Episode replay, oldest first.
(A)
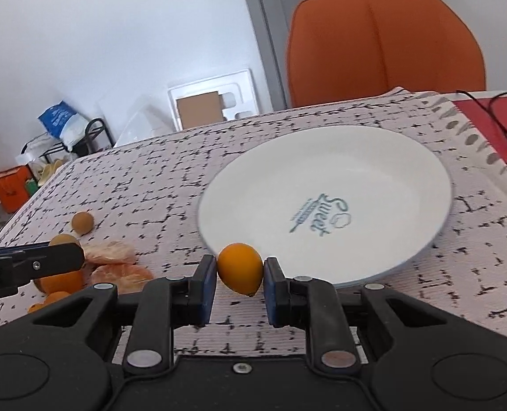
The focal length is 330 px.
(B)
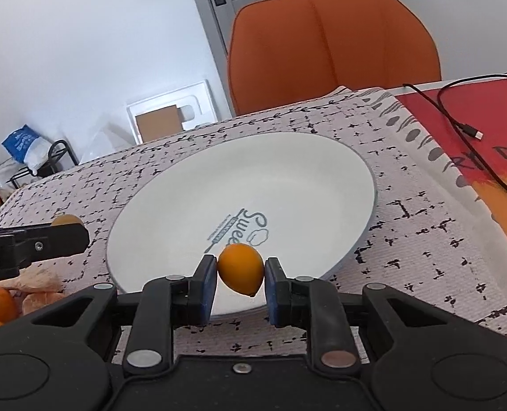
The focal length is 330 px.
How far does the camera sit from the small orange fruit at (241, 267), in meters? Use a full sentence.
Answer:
The range from the camera to the small orange fruit at (241, 267) is 0.131 m.
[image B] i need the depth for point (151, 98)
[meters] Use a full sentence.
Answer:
Point (151, 98) is at a depth of 1.629 m.
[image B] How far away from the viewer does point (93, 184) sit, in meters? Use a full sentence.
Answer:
In camera coordinates, point (93, 184) has a depth of 0.427 m.
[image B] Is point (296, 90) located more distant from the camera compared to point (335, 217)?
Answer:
yes
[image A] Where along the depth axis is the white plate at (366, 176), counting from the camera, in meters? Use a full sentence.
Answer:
The camera sees the white plate at (366, 176) at a depth of 0.296 m.
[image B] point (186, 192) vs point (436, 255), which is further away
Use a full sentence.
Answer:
Measured from the camera, the farther of point (186, 192) and point (436, 255) is point (186, 192).
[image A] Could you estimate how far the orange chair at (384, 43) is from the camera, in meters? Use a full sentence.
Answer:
Seen from the camera, the orange chair at (384, 43) lies at a depth of 0.656 m.
